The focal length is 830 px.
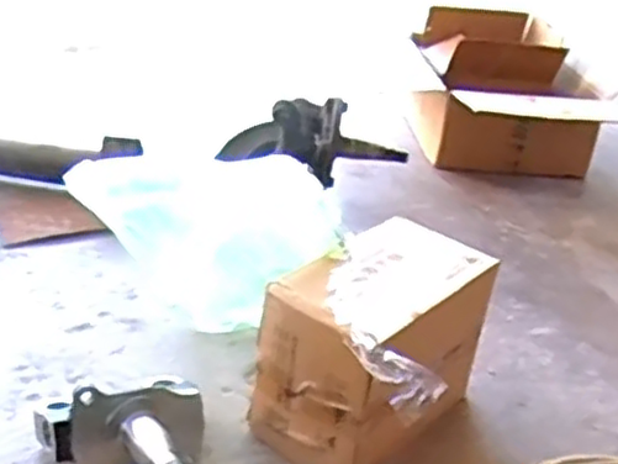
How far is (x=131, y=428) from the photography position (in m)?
0.817

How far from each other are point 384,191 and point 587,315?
0.452 m

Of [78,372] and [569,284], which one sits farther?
[569,284]

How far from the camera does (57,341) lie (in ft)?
3.380

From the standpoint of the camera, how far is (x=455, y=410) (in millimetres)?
982

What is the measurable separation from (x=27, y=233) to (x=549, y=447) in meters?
0.798

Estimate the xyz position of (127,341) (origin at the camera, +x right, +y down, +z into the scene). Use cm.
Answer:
(-23.0, 13.9, 105.1)

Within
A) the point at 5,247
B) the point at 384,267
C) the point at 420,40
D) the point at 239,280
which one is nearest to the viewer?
the point at 384,267

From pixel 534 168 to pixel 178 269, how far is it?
2.586 feet

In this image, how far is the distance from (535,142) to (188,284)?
75.2 centimetres

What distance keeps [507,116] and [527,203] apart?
0.167m

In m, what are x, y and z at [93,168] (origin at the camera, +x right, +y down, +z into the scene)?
(-0.225, -0.066, 0.864)

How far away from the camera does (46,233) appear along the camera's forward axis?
1.253 metres

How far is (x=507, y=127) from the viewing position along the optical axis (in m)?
1.514

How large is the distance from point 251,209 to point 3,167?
537mm

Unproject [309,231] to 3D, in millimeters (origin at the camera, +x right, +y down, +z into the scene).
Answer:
(0, -1, 1014)

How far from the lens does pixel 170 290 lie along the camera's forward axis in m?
1.125

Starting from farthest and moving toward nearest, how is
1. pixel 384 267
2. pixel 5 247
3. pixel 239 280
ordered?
pixel 5 247 > pixel 239 280 > pixel 384 267

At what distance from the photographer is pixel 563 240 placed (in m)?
1.410

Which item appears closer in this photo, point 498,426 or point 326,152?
point 498,426

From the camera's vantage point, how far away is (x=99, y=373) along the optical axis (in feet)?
3.239

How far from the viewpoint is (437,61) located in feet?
5.678
